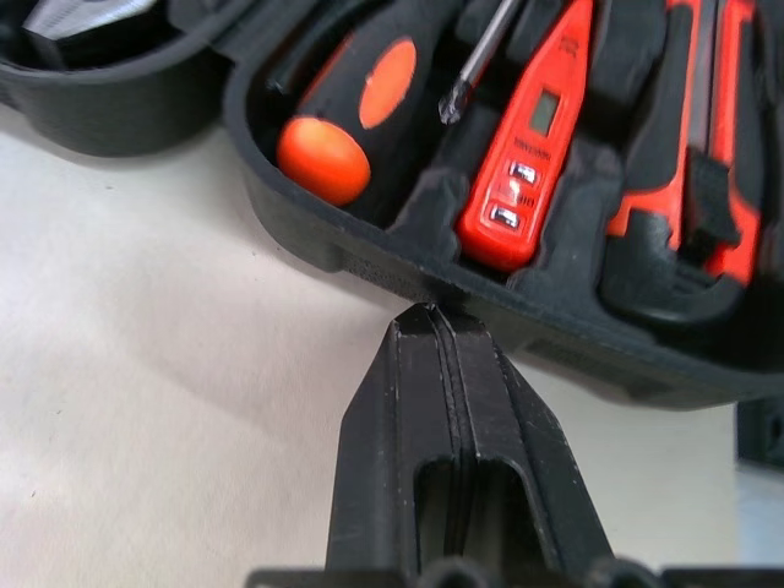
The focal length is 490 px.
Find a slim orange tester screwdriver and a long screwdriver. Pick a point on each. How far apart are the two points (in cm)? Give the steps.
Slim orange tester screwdriver: at (502, 221), depth: about 10.2 cm
Long screwdriver: at (349, 121), depth: about 10.3 cm
Difference in the image plane: about 3.9 cm
Depth difference = 10.3 - 10.2 = 0.1 cm
Total distance = sqrt(difference in the image plane^2 + depth difference^2) = sqrt(3.9^2 + 0.1^2) = 3.9 cm
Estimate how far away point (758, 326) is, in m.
0.105
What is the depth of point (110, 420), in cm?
9.4
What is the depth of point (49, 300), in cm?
10.0
